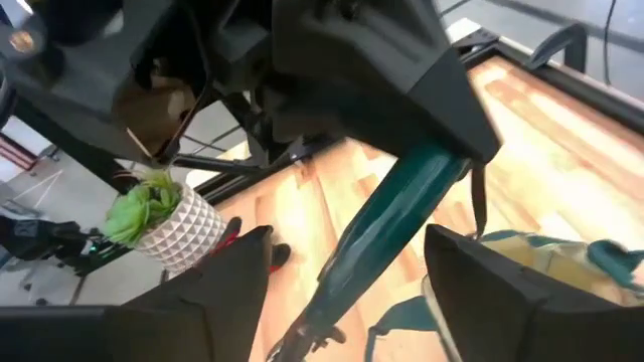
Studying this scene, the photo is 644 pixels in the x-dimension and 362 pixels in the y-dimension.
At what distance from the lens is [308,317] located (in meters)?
0.110

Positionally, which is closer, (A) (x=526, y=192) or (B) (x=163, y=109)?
(B) (x=163, y=109)

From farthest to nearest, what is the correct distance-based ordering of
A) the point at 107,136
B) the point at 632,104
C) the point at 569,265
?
the point at 632,104 → the point at 569,265 → the point at 107,136

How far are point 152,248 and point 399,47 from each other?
516 mm

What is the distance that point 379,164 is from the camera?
548 mm

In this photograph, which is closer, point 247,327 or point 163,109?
point 247,327

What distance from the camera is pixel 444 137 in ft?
0.346

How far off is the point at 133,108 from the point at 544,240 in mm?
255

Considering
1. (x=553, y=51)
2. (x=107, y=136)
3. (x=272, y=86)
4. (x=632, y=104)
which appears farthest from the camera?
(x=553, y=51)

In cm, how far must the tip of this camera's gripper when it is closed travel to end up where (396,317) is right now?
14.6

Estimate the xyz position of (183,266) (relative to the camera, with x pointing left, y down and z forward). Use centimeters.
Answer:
(22.7, 14.1, 54.3)

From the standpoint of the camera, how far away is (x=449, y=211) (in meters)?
0.431

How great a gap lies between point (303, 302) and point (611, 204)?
37.6cm

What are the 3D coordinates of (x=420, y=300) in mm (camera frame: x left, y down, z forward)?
(-72, 84, 232)

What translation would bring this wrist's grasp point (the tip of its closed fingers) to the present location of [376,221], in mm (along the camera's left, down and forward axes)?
(-9, -5, 0)

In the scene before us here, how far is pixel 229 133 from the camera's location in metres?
2.830

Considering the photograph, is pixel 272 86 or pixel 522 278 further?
pixel 272 86

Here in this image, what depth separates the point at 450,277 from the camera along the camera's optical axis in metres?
0.089

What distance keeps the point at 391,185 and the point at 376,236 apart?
0.019 metres

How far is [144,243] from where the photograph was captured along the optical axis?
49.9cm

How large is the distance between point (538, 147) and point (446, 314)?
43.5 centimetres

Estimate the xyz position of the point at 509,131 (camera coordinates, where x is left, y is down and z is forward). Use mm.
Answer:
(-278, -75, 470)

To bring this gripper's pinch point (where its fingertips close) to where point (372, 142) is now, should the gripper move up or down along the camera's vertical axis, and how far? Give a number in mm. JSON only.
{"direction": "up", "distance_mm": 34}

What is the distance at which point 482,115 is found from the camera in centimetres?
10.7

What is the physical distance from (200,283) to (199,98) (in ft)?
0.276

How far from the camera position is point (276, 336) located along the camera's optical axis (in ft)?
1.401

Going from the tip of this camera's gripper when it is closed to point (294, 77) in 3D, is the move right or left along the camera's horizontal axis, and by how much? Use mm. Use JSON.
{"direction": "left", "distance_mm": 20}
